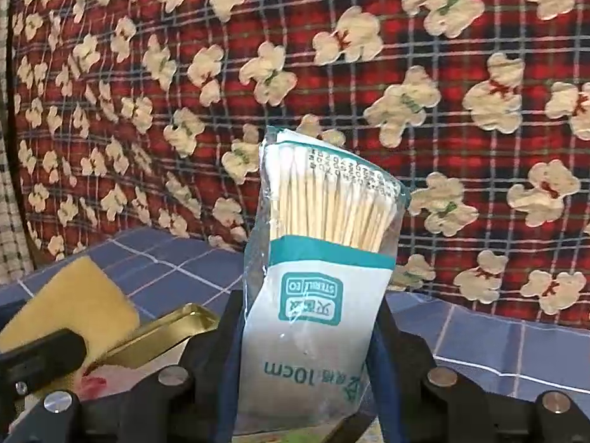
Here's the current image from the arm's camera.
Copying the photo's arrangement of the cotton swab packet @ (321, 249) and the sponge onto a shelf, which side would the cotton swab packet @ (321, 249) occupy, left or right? Right
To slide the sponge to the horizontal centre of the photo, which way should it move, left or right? Right
